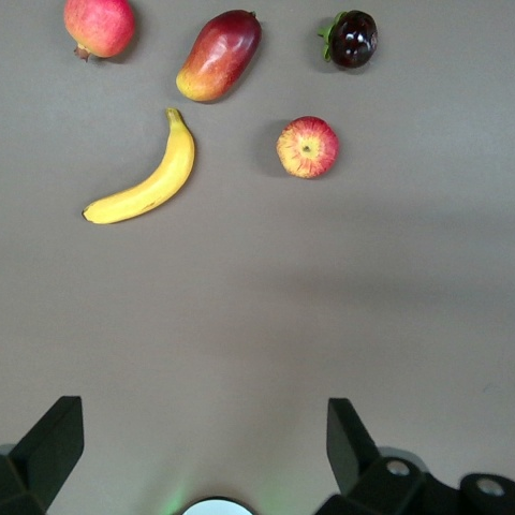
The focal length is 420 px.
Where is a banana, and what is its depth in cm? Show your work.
Position in the image: (131, 203)
Endpoints: (112, 222), (188, 129)
Apparent size = sqrt((188 - 112)^2 + (222 - 129)^2) = 120 px
Actual size ≈ 16.0 cm
Depth = focal length * actual size / apparent size = 420 * 16.0 / 120 = 56.0 cm
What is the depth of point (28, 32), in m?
0.542
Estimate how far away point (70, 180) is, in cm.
58.7
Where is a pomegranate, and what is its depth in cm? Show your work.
Position in the image: (100, 24)
Endpoints: (68, 30), (134, 30)
Apparent size = 134 - 68 = 66 px
Actual size ≈ 7.7 cm
Depth = focal length * actual size / apparent size = 420 * 7.7 / 66 = 49.0 cm
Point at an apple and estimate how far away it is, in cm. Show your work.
Position in the image: (307, 147)
Endpoints: (294, 120), (321, 174)
Apparent size = sqrt((321 - 294)^2 + (174 - 120)^2) = 60 px
Actual size ≈ 7.2 cm
Depth = focal length * actual size / apparent size = 420 * 7.2 / 60 = 50.4 cm
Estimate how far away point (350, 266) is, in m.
0.594
